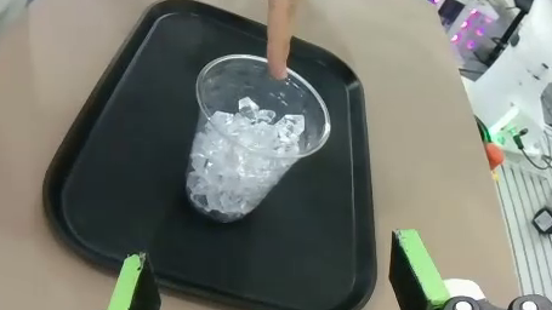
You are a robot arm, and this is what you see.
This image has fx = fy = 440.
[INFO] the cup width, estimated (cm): 11
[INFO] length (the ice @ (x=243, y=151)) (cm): 9
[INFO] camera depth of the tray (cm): 34
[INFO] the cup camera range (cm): 30
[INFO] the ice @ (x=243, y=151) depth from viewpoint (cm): 27
